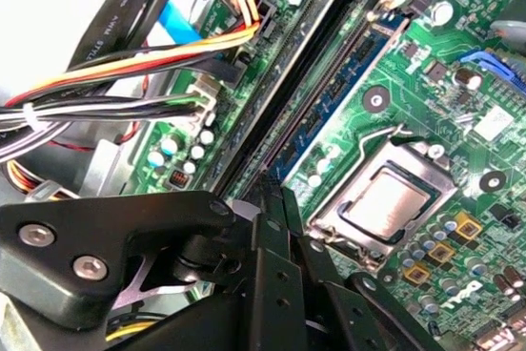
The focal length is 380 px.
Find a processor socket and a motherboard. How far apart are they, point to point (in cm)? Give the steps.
Processor socket: pixel (375, 210), depth ≈ 19.2 cm
Motherboard: pixel (405, 138), depth ≈ 17.5 cm
Offset across the image ≈ 3.4 cm
Depth offset = 19.2 - 17.5 = 1.7 cm
Straight-line distance = √(offset across the image² + depth offset²) = √(3.4² + 1.7²) = 3.8 cm
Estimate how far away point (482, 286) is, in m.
0.223
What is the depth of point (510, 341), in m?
0.236
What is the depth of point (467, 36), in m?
0.151
